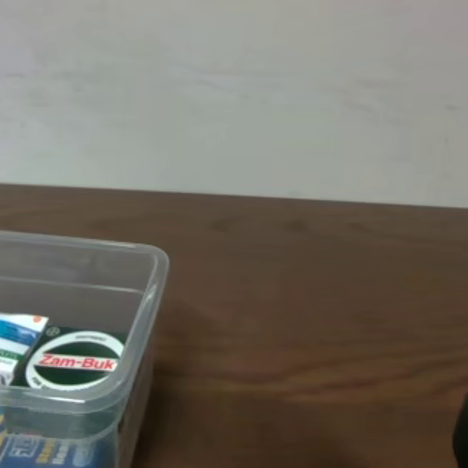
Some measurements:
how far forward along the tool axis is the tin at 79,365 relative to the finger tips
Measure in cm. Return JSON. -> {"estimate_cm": 15}
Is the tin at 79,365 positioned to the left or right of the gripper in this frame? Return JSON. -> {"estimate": "left"}
